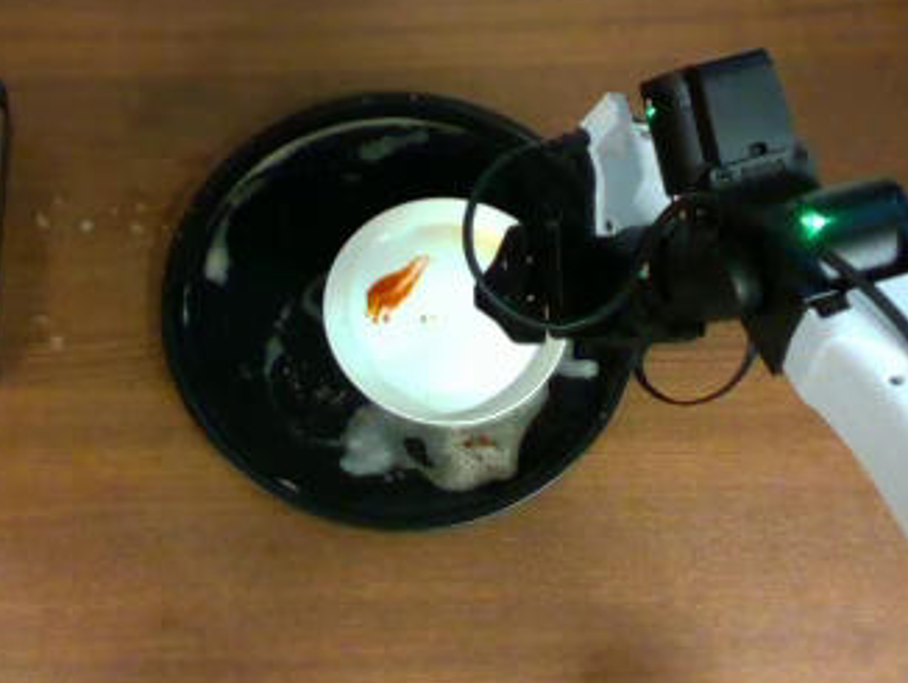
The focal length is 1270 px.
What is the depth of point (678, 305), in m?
0.64
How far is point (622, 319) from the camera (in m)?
0.68
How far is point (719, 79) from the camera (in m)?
0.58
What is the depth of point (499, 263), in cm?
72.9
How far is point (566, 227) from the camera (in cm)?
68.1
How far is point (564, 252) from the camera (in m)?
0.68
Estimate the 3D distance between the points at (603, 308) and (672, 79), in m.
0.14
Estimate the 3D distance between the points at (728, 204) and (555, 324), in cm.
12.9
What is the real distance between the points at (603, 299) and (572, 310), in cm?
2.1
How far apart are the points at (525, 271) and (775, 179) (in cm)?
15.0
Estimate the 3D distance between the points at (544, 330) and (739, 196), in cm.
15.0
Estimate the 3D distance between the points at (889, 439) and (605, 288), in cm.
21.2
